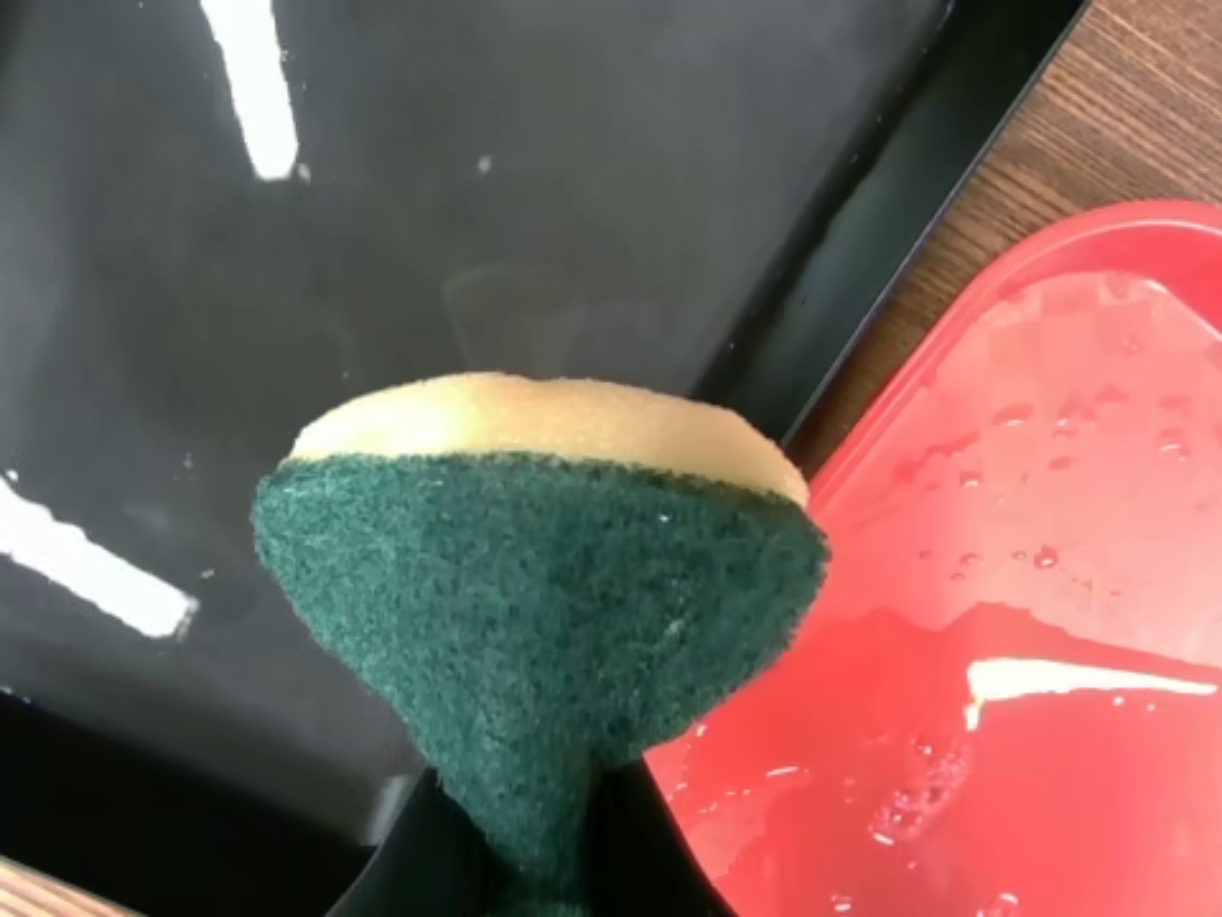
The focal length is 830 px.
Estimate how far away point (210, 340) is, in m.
0.181
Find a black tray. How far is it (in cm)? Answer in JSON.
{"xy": [609, 189], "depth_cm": 17.4}
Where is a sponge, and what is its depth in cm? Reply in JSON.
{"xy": [543, 548], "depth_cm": 6.8}
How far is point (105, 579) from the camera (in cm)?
19.6
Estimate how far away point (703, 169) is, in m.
0.173
